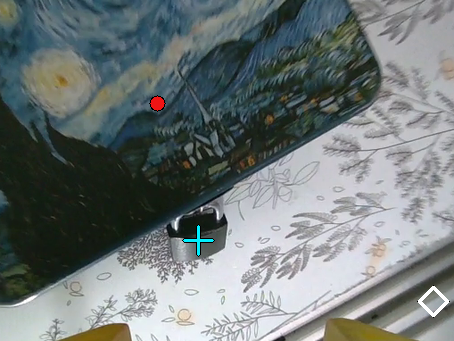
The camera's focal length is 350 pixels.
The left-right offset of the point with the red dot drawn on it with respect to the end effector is 25 mm to the left.
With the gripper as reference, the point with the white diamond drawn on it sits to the right.
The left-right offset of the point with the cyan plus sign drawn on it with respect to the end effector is 14 mm to the left.
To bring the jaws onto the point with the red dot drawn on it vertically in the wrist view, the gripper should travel 52 mm up.
